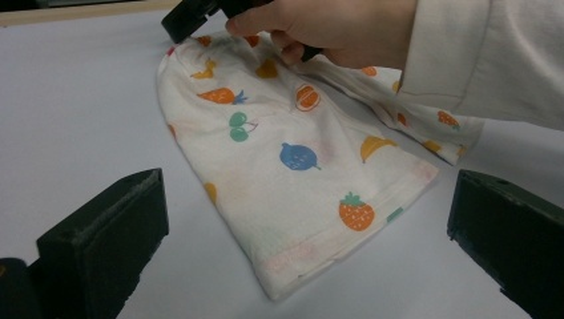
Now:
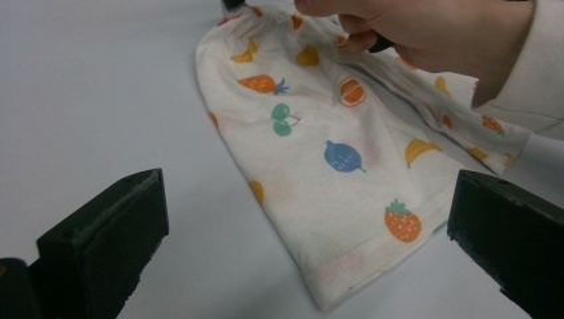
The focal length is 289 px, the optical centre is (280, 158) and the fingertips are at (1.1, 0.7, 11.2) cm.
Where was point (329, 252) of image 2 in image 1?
[280, 244]
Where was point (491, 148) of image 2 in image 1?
[444, 140]
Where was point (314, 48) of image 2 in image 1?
[272, 61]
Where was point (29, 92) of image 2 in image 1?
out of view
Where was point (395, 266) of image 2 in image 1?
[349, 254]
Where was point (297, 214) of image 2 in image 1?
[250, 211]
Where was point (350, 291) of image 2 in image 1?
[300, 280]
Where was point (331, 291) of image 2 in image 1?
[280, 280]
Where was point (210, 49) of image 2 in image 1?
[170, 69]
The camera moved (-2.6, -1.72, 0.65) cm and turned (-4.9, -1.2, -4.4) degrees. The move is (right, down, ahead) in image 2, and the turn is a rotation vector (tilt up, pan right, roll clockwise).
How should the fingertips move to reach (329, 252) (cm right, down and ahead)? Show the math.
In image 1: (280, 244)
Lens distortion: small
With the camera's turn undone = (280, 244) rotated by (4.9, 1.2, 4.4) degrees = (280, 218)
Shift in x = 280 - 329 = -49 px
Pixels from centre = 280 - 280 = 0 px
Depth = (focal length * move right - pixels from centre * move ahead) / shift = (289 * (-2.6) - 0 * 0.65) / (-49) = (-751.4 - 0) / (-49) = -751.4 / (-49) = 15.3 cm
Right of the camera = (x - centre x) * depth / focal length = (329 - 280) * 15.3 / 289 = 2.6 cm
Down from the camera = (y - centre y) * depth / focal length = (252 - 158) * 15.3 / 289 = 5.0 cm
From the fingertips = (right, down, depth) - fingertips = (2.6, 5.0, 15.3) - (1.1, 0.7, 11.2) = (1.5, 4.3, 4.1) cm
Between the fingers? no
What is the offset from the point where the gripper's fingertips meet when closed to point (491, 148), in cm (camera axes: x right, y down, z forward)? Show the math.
In image 1: (444, 140)
Lens distortion: small
With the camera's turn undone = (444, 140) rotated by (4.9, 1.2, 4.4) degrees = (455, 128)
Shift in x = 455 - 491 = -36 px
Pixels from centre = 455 - 280 = 175 px
Depth = (focal length * move right - pixels from centre * move ahead) / shift = (289 * (-2.6) - 175 * 0.65) / (-36) = (-751.4 - 113.75) / (-36) = -865.15 / (-36) = 24.0 cm
Right of the camera ≈ 17.7 cm
Down from the camera ≈ -0.9 cm
From the fingertips = (right, down, depth) - fingertips = (17.7, -0.9, 24.0) - (1.1, 0.7, 11.2) = (16.6, -1.6, 12.8) cm
Between the fingers? no
